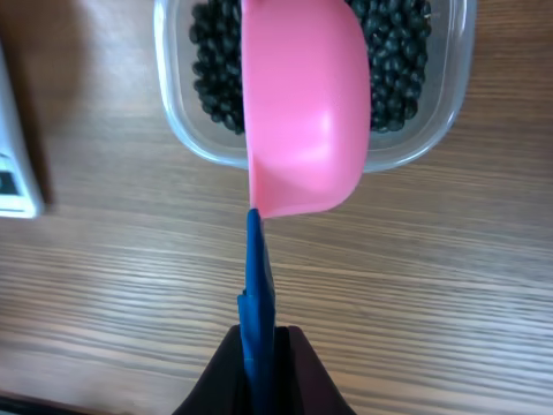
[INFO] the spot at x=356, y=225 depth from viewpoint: 290 mm
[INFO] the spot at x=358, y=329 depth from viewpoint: 321 mm
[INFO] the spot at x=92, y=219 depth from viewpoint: 342 mm
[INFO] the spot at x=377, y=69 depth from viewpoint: 218 mm
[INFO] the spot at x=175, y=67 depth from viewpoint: 209 mm
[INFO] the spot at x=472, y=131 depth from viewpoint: 250 mm
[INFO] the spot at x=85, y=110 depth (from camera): 306 mm
